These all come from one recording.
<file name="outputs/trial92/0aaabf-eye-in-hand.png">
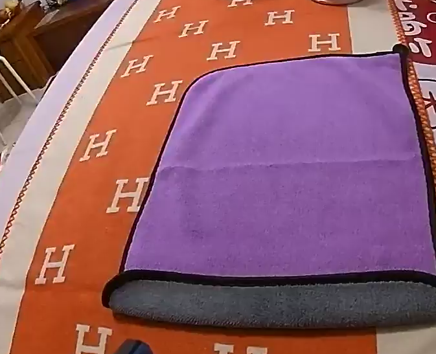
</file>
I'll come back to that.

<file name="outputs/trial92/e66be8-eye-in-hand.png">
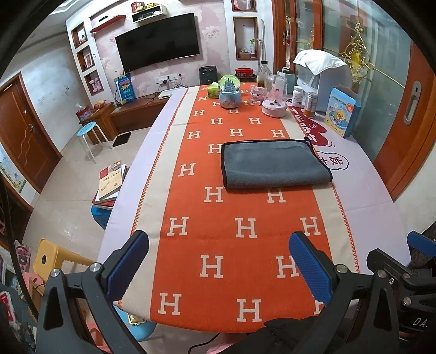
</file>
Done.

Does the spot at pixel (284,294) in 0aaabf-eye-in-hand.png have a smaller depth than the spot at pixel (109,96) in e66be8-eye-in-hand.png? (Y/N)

Y.

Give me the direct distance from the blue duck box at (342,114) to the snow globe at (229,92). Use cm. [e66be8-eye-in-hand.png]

48.7

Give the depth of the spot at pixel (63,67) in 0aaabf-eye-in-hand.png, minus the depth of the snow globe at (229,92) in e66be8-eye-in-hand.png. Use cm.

10.1

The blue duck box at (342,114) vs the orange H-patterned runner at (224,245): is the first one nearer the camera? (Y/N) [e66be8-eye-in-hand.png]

N.

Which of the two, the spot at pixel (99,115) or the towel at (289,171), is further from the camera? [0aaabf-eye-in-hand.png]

spot at pixel (99,115)

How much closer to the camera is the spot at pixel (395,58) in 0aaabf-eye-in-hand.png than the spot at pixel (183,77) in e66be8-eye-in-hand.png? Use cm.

151.3

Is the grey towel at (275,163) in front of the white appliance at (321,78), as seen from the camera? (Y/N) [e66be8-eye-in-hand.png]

Y.

